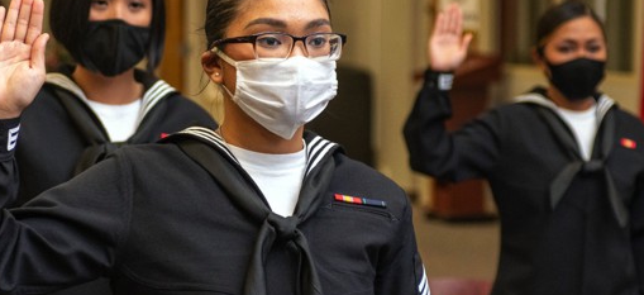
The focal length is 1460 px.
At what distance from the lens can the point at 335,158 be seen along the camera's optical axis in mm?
2310

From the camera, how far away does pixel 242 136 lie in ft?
7.31

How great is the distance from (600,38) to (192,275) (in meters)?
2.49

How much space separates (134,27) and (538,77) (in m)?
8.09

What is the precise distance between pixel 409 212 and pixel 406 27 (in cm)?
1013

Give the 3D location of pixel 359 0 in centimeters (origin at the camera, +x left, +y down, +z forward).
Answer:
(-33, -128, 1273)

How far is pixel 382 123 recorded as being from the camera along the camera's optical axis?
41.8ft

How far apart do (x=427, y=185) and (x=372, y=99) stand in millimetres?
986

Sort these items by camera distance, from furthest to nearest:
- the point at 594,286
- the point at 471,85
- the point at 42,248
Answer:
the point at 471,85 → the point at 594,286 → the point at 42,248

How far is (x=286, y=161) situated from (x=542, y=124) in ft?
6.79

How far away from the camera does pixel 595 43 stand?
14.1ft

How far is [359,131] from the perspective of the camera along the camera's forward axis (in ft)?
39.7

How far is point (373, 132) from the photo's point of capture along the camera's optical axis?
12683 millimetres

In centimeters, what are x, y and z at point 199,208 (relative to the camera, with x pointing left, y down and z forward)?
(18, 9, 214)

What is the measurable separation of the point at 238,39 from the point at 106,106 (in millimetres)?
910

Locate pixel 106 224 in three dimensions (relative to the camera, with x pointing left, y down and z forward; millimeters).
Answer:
(309, 111, 2103)

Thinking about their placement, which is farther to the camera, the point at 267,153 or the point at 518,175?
the point at 518,175

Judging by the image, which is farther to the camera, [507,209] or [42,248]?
[507,209]

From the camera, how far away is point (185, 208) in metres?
2.13

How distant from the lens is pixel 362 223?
2.21 m

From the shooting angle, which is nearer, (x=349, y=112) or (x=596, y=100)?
(x=596, y=100)

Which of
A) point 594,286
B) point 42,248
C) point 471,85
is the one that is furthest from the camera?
point 471,85

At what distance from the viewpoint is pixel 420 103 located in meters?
4.15
